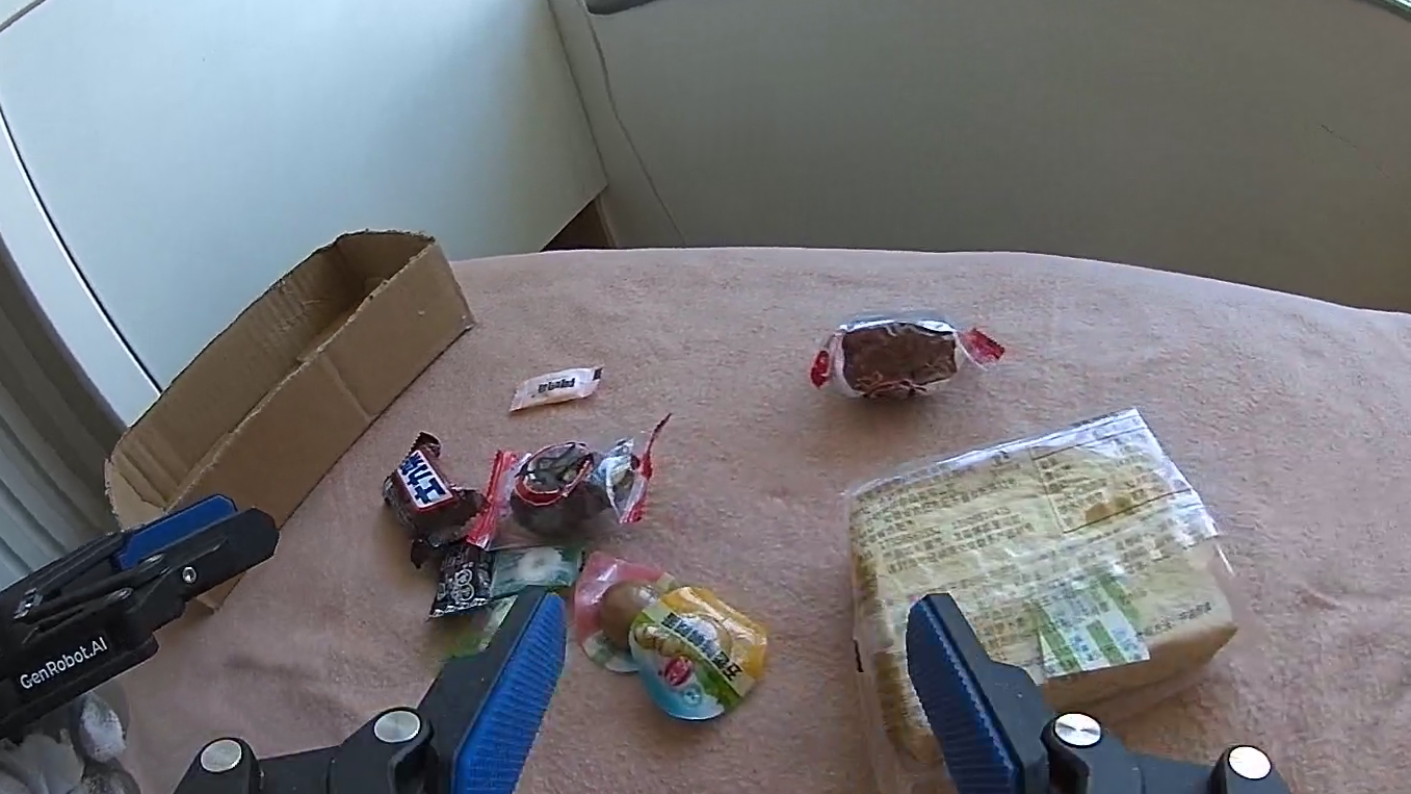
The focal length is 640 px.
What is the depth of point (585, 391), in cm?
30.4
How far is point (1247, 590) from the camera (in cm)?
16.1
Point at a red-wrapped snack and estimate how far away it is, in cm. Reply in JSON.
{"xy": [873, 354], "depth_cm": 24.3}
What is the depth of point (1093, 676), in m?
0.14
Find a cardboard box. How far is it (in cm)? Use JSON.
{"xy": [279, 397], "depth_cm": 27.0}
